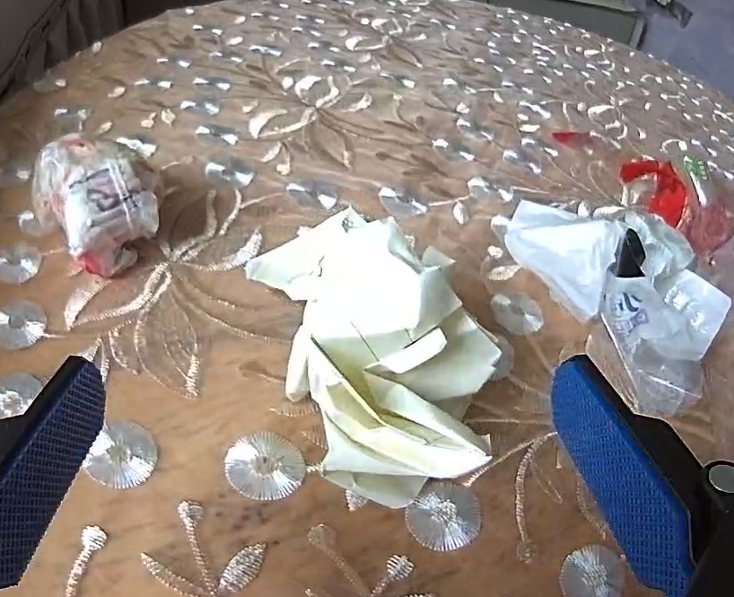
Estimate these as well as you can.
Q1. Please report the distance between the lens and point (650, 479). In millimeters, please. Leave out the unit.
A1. 76

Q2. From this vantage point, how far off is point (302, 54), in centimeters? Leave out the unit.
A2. 37.2

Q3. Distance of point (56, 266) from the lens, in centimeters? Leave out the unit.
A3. 20.2

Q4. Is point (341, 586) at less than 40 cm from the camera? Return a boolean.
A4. True

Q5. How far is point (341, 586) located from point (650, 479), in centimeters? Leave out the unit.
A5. 10.1

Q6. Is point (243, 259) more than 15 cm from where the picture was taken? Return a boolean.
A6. True

